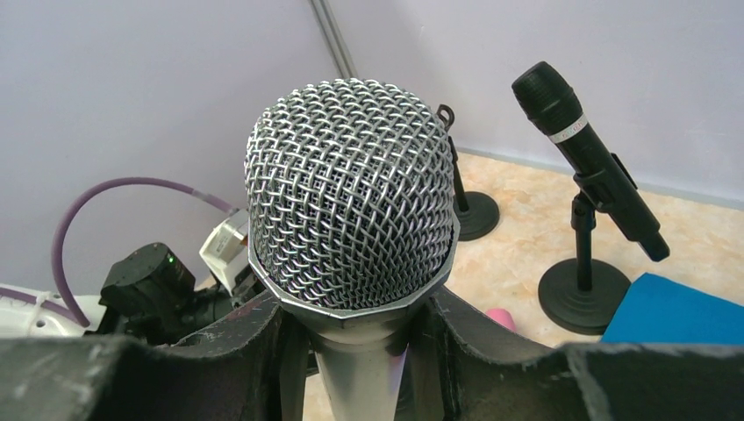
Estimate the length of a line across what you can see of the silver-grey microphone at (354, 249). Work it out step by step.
Physical size ~ 5.0 cm
Opposite edges: (249, 255), (455, 245)
Apparent size = sqrt((455 - 249)**2 + (255 - 245)**2) = 206 px
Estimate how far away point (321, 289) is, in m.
0.08
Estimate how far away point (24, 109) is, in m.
0.58
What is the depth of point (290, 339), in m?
0.10
